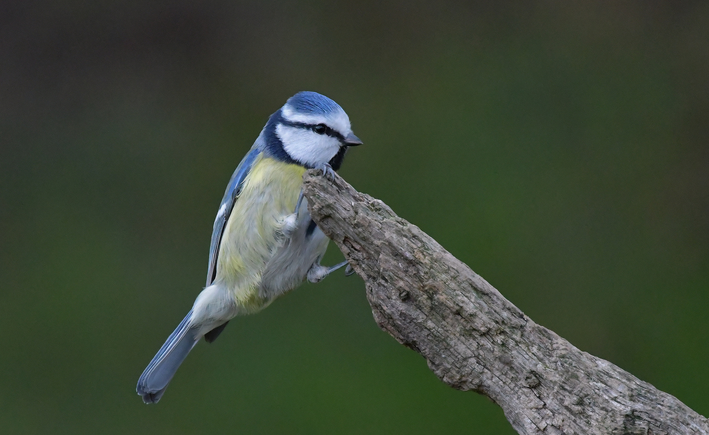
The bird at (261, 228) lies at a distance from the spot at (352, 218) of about 47 mm.
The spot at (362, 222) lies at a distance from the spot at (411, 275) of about 21 mm.
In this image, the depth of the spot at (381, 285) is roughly 232 mm.
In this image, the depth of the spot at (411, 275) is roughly 229 mm.
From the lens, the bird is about 270 mm away.
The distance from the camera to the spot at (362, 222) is 234 mm.
